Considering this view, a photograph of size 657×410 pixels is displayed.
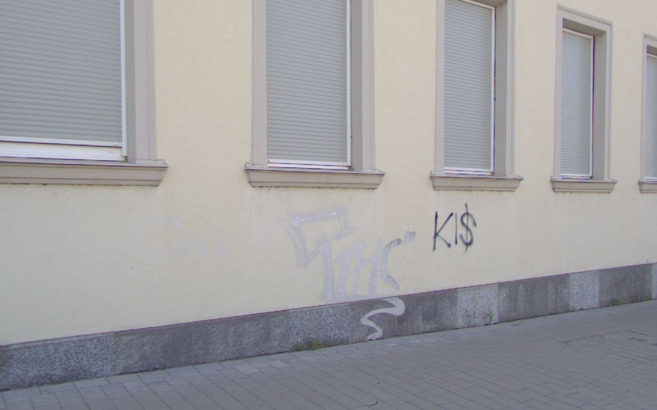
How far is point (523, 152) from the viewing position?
23.6ft

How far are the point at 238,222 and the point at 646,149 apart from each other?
819cm

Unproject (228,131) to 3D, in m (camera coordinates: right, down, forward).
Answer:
(-0.90, -0.64, 4.56)

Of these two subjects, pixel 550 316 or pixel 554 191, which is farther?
pixel 554 191

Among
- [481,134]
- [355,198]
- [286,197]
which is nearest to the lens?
[286,197]

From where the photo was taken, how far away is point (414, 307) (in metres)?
5.91

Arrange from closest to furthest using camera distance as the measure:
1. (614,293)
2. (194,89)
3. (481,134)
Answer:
(194,89)
(481,134)
(614,293)

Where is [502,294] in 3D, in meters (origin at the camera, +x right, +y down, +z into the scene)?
(2.24, 1.12, 6.91)

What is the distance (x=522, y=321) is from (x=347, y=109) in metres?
3.49

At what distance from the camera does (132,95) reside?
13.2 ft

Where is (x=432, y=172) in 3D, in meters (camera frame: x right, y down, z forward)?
(1.18, -0.36, 6.08)

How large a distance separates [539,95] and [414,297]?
3399mm

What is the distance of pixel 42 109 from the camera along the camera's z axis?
3808 mm

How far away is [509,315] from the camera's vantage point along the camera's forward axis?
6.97m

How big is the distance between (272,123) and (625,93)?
6.59 meters

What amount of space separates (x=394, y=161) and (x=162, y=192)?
2.64m

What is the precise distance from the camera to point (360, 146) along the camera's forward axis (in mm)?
5474

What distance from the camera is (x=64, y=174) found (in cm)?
367

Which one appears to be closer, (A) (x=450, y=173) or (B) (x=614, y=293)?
(A) (x=450, y=173)

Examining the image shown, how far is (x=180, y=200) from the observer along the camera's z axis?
14.0 ft

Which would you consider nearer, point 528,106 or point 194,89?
point 194,89

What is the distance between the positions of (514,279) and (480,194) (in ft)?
4.27

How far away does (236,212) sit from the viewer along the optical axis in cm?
460
